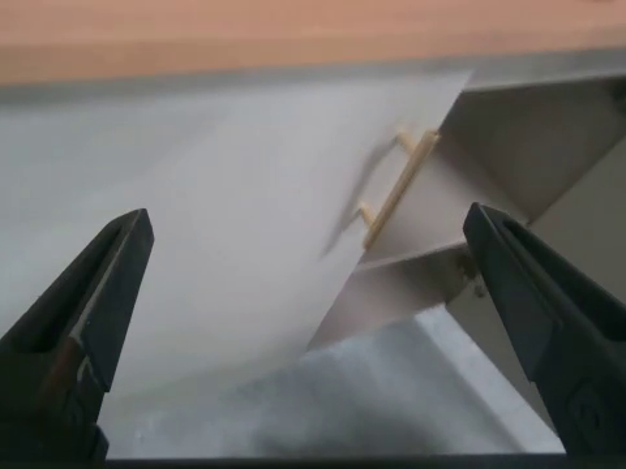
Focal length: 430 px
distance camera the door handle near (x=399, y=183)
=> 329 mm from the camera.
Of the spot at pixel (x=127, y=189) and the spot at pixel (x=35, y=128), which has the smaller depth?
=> The spot at pixel (x=35, y=128) is nearer.
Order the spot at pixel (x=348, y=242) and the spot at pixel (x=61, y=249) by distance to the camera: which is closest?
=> Pretty sure it's the spot at pixel (x=61, y=249).
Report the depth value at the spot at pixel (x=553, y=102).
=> Looks like 642 mm.
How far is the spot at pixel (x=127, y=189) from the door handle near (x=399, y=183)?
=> Straight line: 205 mm.
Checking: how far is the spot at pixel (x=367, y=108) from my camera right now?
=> 245 mm.
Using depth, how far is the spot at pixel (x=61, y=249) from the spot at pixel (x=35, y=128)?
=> 81 mm
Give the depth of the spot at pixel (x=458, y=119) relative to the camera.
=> Looks like 809 mm.
